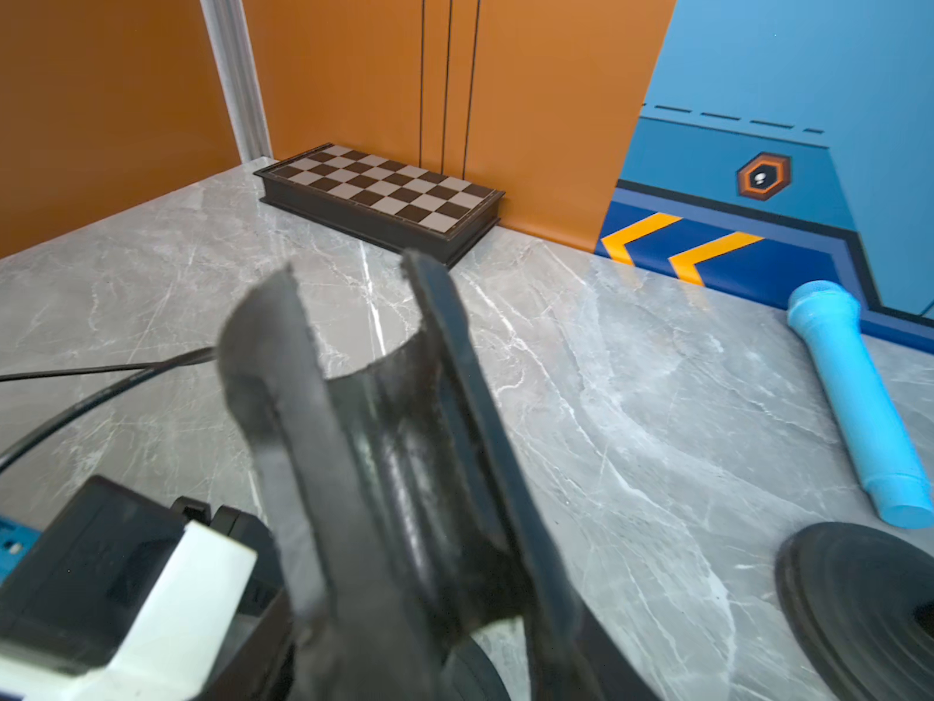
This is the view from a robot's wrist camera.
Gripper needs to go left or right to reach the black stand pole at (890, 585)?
right
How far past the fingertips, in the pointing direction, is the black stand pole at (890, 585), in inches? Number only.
3.1
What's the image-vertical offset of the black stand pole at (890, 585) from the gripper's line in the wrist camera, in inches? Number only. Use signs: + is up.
-4.8
